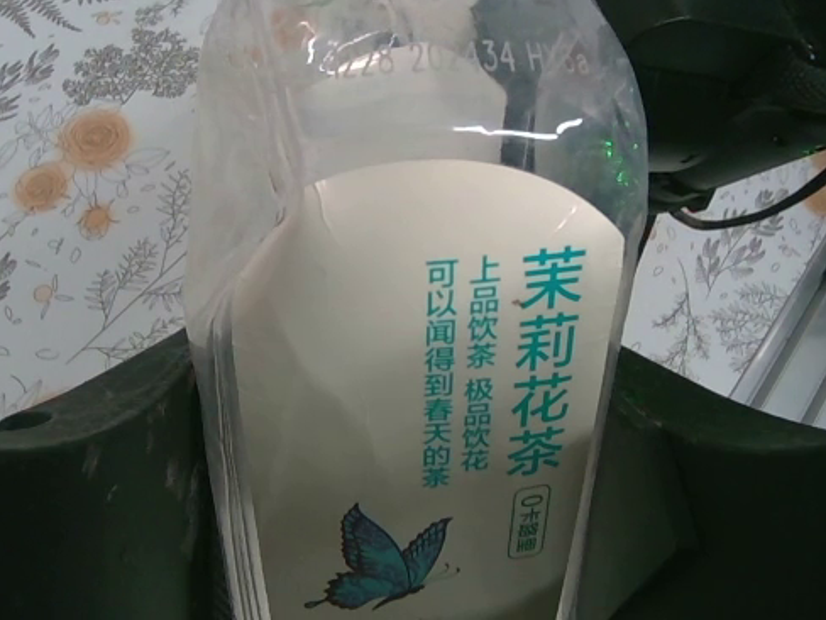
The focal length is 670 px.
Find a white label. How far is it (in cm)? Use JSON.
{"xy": [424, 315], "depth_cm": 6.8}
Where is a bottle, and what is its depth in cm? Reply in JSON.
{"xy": [420, 195], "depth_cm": 6.3}
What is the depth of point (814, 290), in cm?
43.1
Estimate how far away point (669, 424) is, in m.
0.073
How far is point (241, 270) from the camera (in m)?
0.071
